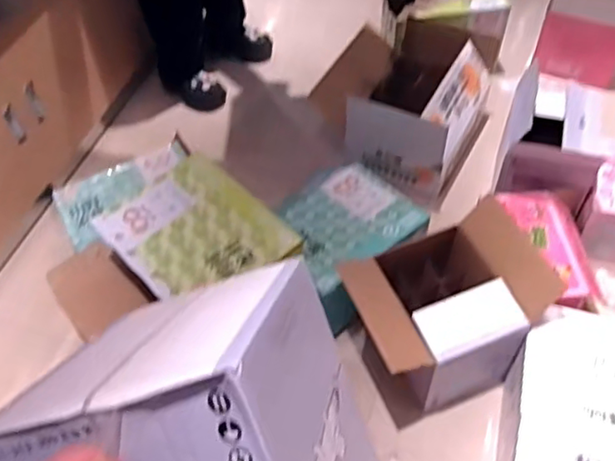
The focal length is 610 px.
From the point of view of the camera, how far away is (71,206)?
1.692 meters

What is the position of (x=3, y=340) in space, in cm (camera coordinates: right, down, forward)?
(-82.8, 30.0, 163.5)

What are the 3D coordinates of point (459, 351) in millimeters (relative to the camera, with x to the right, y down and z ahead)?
(310, 247, 1247)

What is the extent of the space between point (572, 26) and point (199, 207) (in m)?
1.559

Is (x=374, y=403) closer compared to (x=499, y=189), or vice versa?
(x=374, y=403)

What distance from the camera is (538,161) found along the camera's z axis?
1.610 m

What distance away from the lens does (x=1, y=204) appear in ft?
5.556

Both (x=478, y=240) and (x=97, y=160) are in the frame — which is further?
(x=97, y=160)

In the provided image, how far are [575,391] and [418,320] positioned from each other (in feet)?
1.089

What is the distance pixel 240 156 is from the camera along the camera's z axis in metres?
2.071

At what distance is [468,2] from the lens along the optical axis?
2057mm

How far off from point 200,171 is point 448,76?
844 millimetres

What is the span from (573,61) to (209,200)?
1.525 m

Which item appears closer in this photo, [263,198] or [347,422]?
[347,422]

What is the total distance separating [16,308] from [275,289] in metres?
1.403

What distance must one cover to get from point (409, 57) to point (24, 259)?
54.43 inches

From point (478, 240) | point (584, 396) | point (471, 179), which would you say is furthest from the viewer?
point (471, 179)

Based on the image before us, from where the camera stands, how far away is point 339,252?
1499mm

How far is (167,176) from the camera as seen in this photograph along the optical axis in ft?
4.689

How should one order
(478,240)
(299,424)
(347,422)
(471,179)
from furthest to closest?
(471,179) > (478,240) > (347,422) > (299,424)

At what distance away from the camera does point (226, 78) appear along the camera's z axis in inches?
88.01

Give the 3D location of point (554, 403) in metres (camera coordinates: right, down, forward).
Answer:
(0.487, 0.341, 1.213)

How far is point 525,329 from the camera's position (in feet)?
4.197
